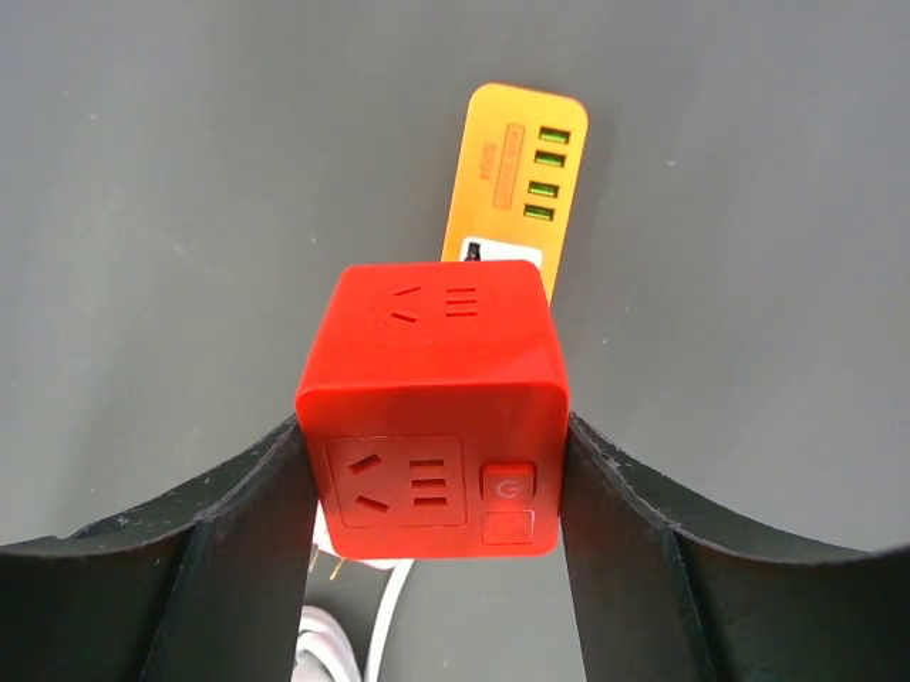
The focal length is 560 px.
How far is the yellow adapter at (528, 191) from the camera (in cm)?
22.5
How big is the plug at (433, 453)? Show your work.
Actual size ≈ 7.7 cm
Opposite edges: (427, 264), (437, 557)
Size in pixels = sqrt((437 - 427)^2 + (557 - 264)^2) = 293 px
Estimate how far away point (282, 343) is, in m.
0.27
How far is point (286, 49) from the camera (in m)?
0.24
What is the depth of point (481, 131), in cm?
22.0
